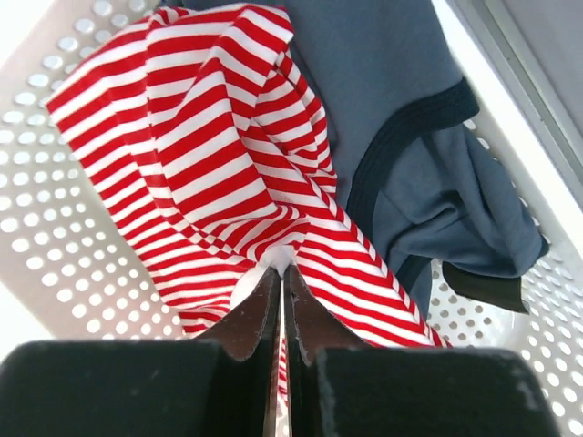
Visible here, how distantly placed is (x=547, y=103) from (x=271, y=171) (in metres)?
0.222

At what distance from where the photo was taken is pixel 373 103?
158 mm

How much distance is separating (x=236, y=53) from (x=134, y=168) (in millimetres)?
84

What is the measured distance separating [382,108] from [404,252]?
85mm

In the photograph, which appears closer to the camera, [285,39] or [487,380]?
[487,380]

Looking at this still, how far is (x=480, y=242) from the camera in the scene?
188mm

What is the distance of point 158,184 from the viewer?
164 millimetres

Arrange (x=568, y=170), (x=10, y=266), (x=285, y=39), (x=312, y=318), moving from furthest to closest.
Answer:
(x=568, y=170), (x=10, y=266), (x=285, y=39), (x=312, y=318)

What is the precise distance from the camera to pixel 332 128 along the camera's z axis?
0.558 ft

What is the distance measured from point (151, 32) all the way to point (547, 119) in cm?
27.1

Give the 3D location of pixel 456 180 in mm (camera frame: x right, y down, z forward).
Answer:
(78, -19, 168)

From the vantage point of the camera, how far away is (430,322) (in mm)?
257

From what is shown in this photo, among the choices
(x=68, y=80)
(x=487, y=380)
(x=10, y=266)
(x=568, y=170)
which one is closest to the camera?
(x=487, y=380)

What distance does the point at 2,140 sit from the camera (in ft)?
0.566

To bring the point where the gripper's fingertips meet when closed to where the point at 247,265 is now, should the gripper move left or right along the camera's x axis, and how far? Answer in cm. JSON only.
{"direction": "left", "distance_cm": 1.9}

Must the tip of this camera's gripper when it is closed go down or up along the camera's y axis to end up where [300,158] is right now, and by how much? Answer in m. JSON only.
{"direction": "up", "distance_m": 0.049}

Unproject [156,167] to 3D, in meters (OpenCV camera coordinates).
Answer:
(-0.061, -0.025, 0.161)

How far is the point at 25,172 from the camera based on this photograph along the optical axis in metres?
0.191

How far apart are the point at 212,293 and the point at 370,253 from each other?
0.320 feet

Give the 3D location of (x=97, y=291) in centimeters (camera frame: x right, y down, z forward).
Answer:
(-11.6, 4.2, 21.3)

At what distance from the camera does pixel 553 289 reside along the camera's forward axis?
199mm

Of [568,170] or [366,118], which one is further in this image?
[568,170]

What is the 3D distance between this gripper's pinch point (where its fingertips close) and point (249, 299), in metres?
0.047

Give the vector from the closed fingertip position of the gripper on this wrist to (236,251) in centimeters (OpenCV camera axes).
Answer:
(-2.2, -0.6, 1.8)

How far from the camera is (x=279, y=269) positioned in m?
0.144

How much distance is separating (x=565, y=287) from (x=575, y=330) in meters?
0.039

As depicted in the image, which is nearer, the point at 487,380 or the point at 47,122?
the point at 487,380
